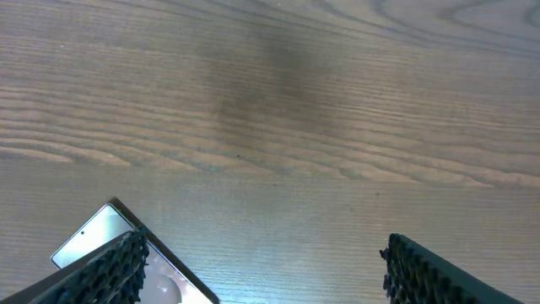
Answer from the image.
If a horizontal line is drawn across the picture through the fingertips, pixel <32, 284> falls below it.
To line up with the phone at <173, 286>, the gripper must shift left.
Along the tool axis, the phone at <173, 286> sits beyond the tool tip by 0.118 m.
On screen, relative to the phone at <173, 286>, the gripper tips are higher.
